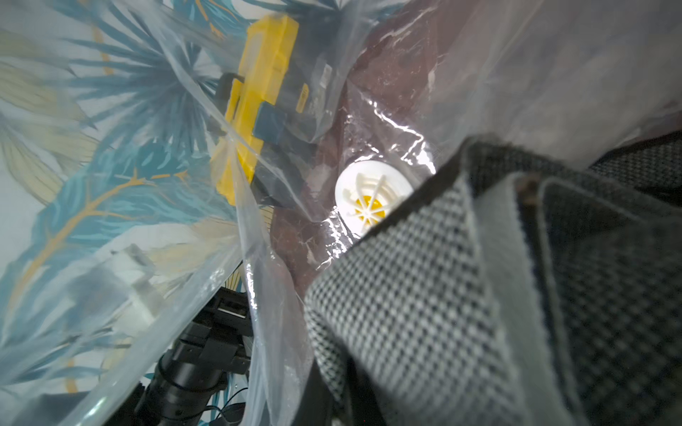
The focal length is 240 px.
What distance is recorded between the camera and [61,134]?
48.0 cm

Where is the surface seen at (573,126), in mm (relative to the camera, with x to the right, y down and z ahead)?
(228, -74, 228)

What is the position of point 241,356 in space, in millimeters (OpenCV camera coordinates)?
(-83, 122, 213)

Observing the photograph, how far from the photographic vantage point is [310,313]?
6.9cm

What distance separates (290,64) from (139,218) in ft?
1.567

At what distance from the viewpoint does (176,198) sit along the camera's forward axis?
1.994ft

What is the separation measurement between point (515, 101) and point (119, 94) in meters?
0.746

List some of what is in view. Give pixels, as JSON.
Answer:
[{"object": "blanket", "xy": [425, 294]}]

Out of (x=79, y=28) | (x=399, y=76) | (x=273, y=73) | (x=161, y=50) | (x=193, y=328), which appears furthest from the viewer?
(x=161, y=50)

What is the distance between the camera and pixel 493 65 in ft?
0.959

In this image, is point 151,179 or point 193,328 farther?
point 151,179

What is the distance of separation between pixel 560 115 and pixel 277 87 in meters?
0.423

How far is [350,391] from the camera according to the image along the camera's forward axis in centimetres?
6.5

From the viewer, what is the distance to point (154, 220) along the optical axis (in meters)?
0.580

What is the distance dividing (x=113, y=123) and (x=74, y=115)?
5.9cm

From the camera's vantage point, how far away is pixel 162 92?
1.916ft

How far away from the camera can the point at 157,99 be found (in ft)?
1.896

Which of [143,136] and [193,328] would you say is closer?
[193,328]
